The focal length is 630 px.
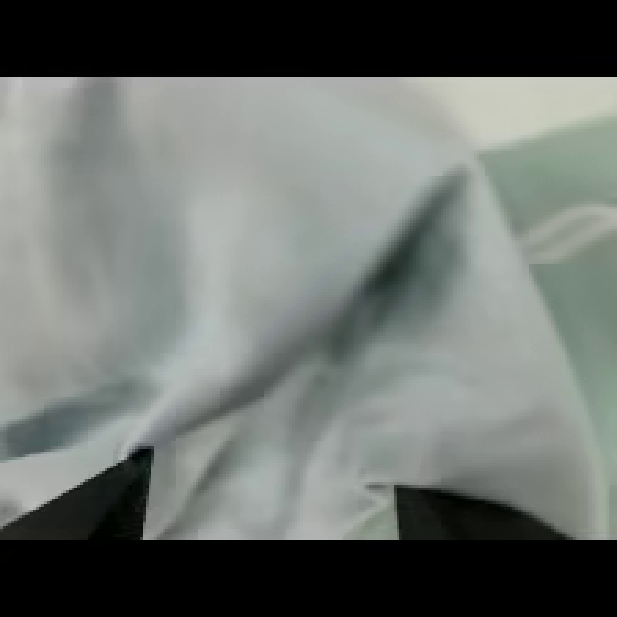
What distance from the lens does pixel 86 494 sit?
15.5 centimetres

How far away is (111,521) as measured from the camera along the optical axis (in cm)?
15.5
